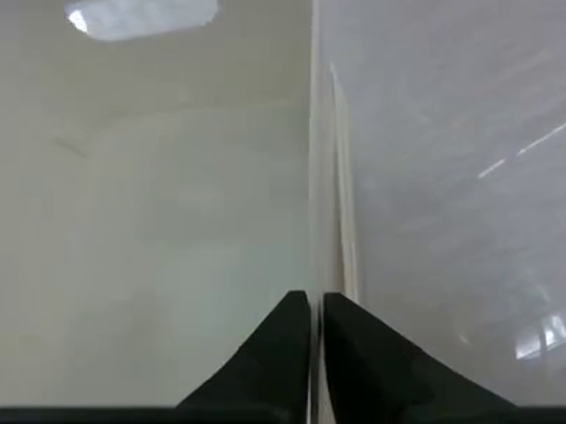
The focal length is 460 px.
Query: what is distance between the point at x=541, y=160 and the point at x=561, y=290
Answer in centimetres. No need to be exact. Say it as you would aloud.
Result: seven centimetres
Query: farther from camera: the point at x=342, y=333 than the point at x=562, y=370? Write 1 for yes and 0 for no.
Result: 0
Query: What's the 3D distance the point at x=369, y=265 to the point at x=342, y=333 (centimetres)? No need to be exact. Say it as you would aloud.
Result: twenty centimetres
